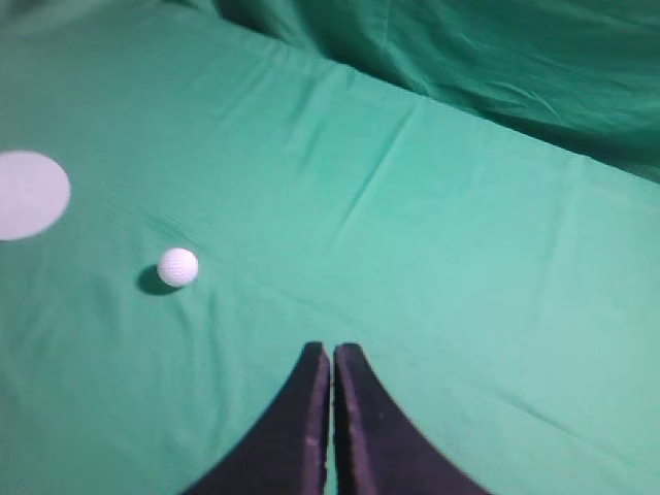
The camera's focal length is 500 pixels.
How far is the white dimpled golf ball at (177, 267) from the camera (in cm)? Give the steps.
Actual size ≈ 4.1 cm
Edge pixels: (177, 248), (177, 287)
Size in the image = 287 - 248 = 39 px
Depth = focal length · actual size / size in the image = 500 · 4.1 / 39 = 52.6 cm
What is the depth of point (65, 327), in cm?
53.4
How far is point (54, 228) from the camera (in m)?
0.609
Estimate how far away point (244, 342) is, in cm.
51.9
